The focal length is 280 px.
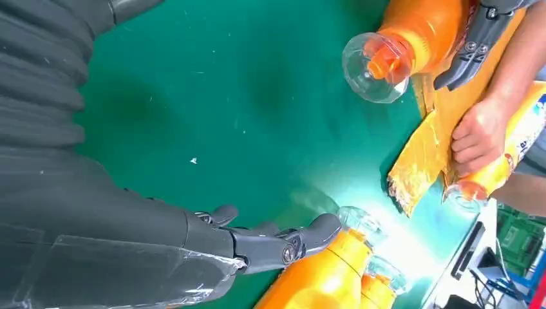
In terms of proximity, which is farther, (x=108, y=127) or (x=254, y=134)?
(x=254, y=134)

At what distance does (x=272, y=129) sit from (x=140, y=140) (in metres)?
0.104

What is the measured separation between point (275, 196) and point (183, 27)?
6.19 inches

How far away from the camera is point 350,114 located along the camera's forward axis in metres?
0.292

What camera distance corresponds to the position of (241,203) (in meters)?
0.236

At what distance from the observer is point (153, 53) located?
16.5cm

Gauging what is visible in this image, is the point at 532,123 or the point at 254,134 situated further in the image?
the point at 532,123

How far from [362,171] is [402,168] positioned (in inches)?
3.11

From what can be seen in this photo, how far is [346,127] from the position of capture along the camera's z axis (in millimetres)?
294

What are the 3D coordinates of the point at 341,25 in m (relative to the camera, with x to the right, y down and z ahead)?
(0.061, -0.118, 0.249)

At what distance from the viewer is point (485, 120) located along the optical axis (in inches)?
16.84

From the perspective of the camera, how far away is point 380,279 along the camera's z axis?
0.361 meters

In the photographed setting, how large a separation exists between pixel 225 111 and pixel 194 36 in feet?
0.177

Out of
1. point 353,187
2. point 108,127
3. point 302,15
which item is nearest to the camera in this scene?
point 108,127

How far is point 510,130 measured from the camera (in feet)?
1.519

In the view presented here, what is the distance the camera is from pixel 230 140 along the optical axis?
0.213 meters

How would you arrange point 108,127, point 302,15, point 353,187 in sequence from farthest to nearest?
point 353,187 → point 302,15 → point 108,127

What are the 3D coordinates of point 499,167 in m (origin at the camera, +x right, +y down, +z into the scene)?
(0.373, 0.018, 0.455)

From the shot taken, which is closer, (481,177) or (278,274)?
(278,274)

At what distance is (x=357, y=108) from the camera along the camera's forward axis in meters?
0.296

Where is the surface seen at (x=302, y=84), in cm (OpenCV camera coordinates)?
(2.5, -6.3, 24.1)

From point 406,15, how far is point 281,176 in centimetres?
17.7

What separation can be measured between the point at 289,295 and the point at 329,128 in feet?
0.532
